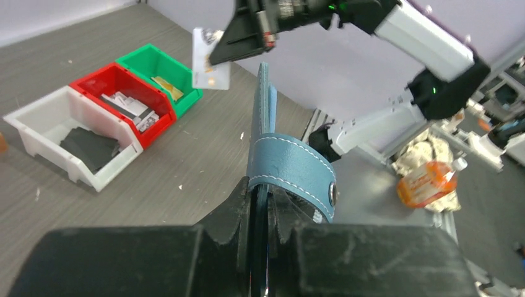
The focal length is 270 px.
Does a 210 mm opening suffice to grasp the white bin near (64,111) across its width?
Yes.
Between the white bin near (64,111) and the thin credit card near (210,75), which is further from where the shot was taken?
The white bin.
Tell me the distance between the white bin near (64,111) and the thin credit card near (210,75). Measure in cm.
35.2 cm.
